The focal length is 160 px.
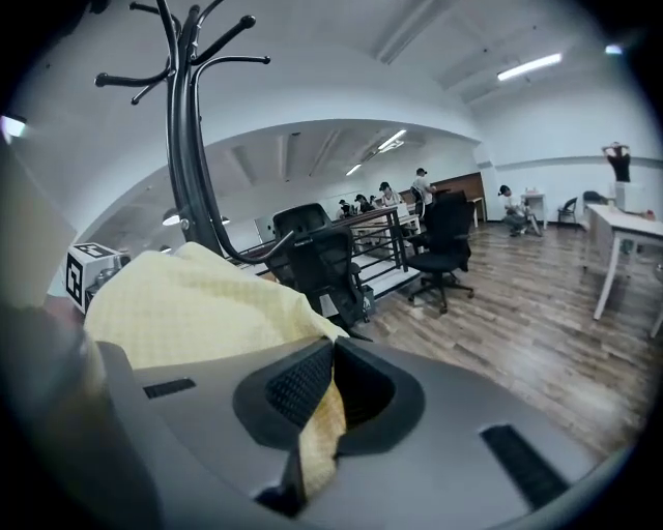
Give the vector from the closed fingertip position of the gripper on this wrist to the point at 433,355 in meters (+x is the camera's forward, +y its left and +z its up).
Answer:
(0.801, -0.704, -0.601)

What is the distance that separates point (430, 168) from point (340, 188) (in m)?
3.173

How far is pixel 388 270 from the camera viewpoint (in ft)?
6.545

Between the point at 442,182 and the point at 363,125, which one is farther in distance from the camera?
the point at 442,182

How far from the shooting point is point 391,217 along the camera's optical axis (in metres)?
1.988

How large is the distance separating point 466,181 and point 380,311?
14.847 feet

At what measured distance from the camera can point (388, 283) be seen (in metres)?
1.968

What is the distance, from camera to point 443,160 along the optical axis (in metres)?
3.616

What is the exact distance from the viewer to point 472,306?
1149 mm

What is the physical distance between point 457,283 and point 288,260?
1.789 metres

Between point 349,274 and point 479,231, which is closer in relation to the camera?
point 349,274

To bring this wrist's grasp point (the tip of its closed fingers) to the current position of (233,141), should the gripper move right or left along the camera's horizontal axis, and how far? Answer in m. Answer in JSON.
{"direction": "left", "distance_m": 0.983}

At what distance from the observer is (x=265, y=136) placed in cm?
129.5

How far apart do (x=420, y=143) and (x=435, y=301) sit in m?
5.076

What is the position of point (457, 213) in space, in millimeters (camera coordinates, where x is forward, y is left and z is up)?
(1354, -1276, 515)

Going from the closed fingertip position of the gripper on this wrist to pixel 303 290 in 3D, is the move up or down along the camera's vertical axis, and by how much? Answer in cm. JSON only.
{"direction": "down", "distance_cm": 11.3}

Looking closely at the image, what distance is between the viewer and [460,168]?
327.4 centimetres

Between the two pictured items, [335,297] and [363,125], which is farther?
[363,125]

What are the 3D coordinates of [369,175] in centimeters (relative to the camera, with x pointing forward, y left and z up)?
(526.3, -126.9, 322.1)

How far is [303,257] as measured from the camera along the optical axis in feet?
2.755

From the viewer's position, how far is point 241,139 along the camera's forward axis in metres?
1.180

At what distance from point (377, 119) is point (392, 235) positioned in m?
1.527

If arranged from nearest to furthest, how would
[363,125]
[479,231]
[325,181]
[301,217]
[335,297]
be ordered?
1. [301,217]
2. [335,297]
3. [363,125]
4. [479,231]
5. [325,181]

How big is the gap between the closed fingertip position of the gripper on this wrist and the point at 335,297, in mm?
878

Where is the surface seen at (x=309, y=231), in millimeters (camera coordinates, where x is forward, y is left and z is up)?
(822, 136, 170)

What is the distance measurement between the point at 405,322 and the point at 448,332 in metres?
0.388

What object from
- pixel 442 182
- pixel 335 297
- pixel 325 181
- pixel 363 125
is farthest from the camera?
pixel 325 181
